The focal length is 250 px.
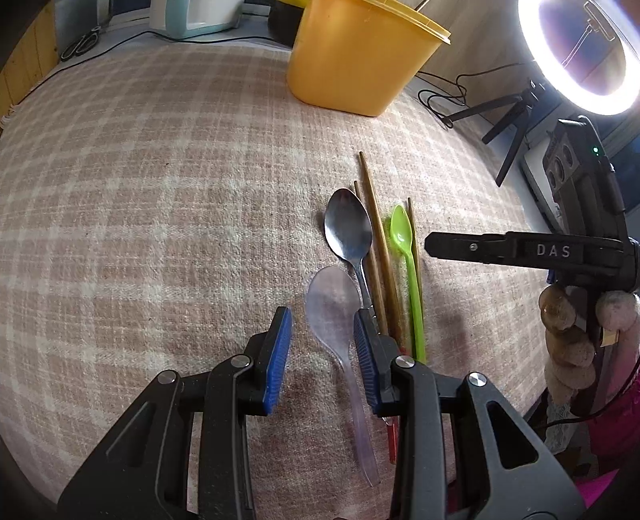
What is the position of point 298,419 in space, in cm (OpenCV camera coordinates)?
(-1.3, 9.6, 12.0)

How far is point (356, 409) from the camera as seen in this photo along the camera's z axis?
0.132m

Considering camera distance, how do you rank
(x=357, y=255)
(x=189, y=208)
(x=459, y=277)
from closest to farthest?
(x=189, y=208) → (x=357, y=255) → (x=459, y=277)

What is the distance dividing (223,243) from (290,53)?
1.049 feet

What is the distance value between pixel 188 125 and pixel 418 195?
227 millimetres

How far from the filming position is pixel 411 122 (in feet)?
0.972

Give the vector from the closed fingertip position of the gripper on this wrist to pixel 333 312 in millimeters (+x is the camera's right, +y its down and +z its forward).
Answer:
(8, 2, 23)

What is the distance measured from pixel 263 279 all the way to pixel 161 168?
11.4cm

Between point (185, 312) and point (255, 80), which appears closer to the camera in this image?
point (185, 312)

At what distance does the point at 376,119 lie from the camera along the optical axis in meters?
0.263

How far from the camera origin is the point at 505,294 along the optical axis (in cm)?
23.1

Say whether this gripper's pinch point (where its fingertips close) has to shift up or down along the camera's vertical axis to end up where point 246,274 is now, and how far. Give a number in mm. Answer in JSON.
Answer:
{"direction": "up", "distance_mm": 22}

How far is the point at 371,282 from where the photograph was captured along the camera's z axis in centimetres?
17.2

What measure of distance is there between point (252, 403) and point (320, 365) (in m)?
0.079

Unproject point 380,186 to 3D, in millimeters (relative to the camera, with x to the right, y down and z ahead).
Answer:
(54, -61, 214)

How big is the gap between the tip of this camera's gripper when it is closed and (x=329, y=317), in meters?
0.022

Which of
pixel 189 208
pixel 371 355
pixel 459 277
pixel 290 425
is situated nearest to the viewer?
pixel 371 355

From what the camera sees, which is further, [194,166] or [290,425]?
[194,166]

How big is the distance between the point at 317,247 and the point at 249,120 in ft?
0.436

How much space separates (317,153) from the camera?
0.664 ft

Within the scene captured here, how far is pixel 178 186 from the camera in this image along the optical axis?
5.79 inches

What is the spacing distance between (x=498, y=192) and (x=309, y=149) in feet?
1.089

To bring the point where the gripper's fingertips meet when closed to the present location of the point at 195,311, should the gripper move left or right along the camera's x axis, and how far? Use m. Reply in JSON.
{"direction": "left", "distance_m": 0.070}

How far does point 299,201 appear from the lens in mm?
176

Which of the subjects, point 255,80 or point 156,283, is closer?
point 156,283

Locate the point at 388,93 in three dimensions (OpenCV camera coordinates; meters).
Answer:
(0.074, -0.176, 0.223)

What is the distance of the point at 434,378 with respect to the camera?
66 millimetres
